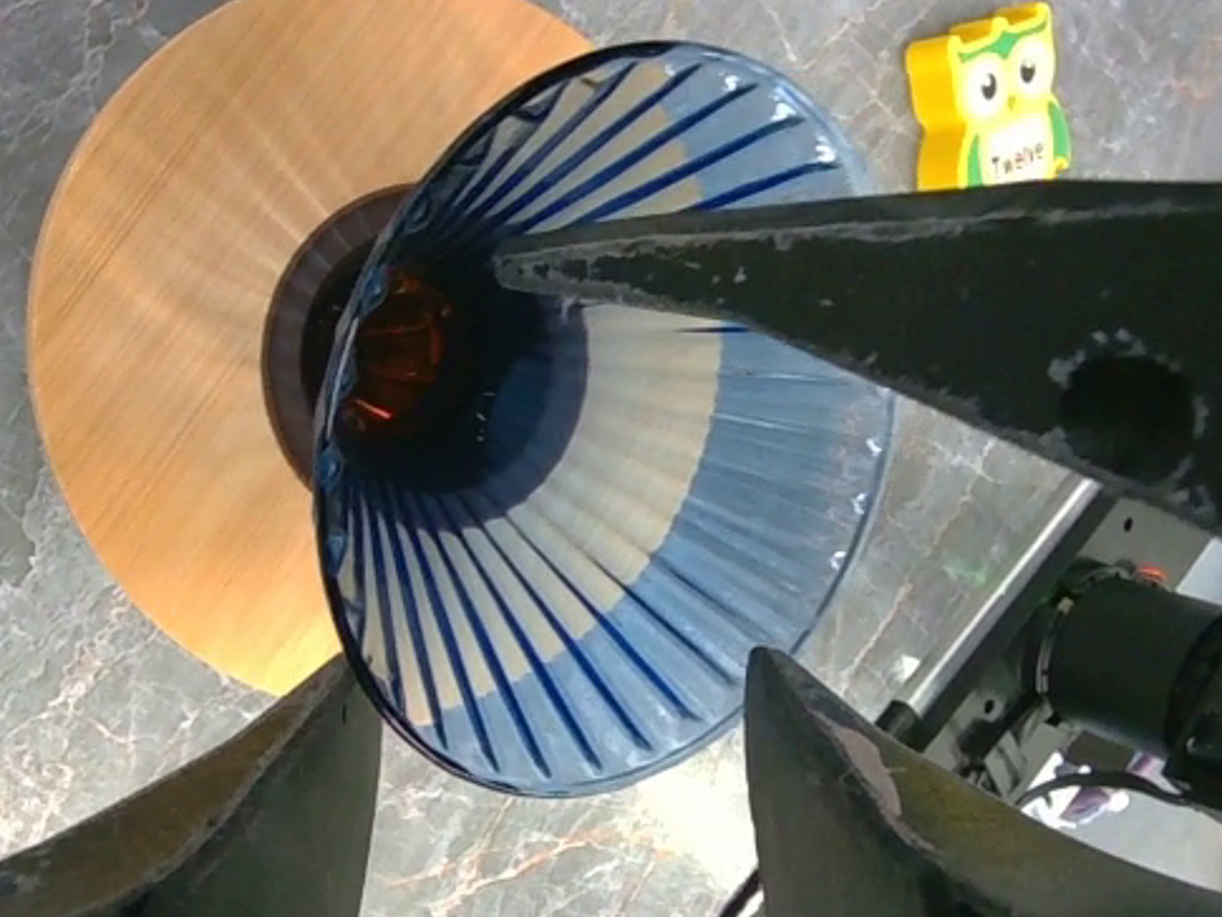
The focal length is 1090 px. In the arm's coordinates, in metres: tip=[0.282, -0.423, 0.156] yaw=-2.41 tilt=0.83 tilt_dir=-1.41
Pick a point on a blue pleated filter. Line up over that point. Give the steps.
Blue pleated filter: pixel (595, 474)
Where the gripper would land: (520, 656)
Offset right in the image: about 0.024 m
Offset up in the image: about 0.023 m
Image right, in the arm's axes = (cos(yaw), sin(yaw)) = (cos(-2.41), sin(-2.41)) = (-0.744, -0.668)
Image up, in the arm's axes = (-sin(yaw), cos(yaw)) = (0.668, -0.744)
Move = offset right * image right + offset up * image up = 0.024 * (-0.744, -0.668) + 0.023 * (0.668, -0.744) = (-0.002, -0.033) m
Target = tip + move = (0.282, -0.423) + (-0.002, -0.033) = (0.280, -0.456) m
Distance to move = sqrt((-0.002)^2 + (-0.033)^2) = 0.033 m
Already lined up (within 0.02 m)? 0.033 >= 0.02, so no
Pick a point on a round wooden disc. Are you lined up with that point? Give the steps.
Round wooden disc: pixel (306, 96)
Where the gripper would land: (520, 656)
Offset right in the image: about -0.017 m
Offset up in the image: about 0.080 m
Image right, in the arm's axes = (cos(yaw), sin(yaw)) = (cos(-2.41), sin(-2.41)) = (-0.744, -0.668)
Image up, in the arm's axes = (-sin(yaw), cos(yaw)) = (0.668, -0.744)
Move = offset right * image right + offset up * image up = -0.017 * (-0.744, -0.668) + 0.080 * (0.668, -0.744) = (0.066, -0.048) m
Target = tip + move = (0.282, -0.423) + (0.066, -0.048) = (0.348, -0.471) m
Distance to move = sqrt(0.066^2 + (-0.048)^2) = 0.082 m
Lined up (within 0.02 m)? 0.082 >= 0.02, so no
